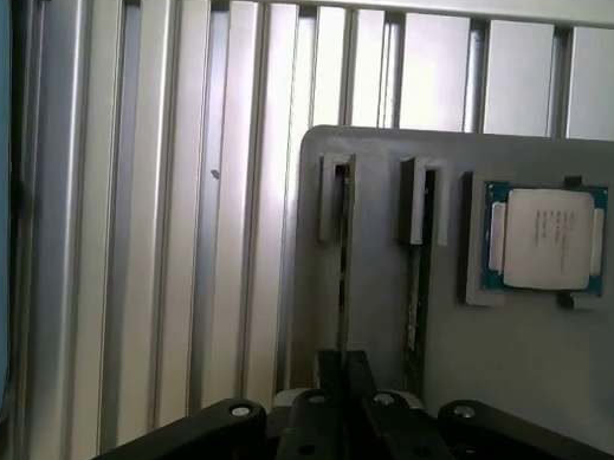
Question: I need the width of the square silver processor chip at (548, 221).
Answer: around 0.038 m

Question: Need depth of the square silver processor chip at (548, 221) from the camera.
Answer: around 0.196 m

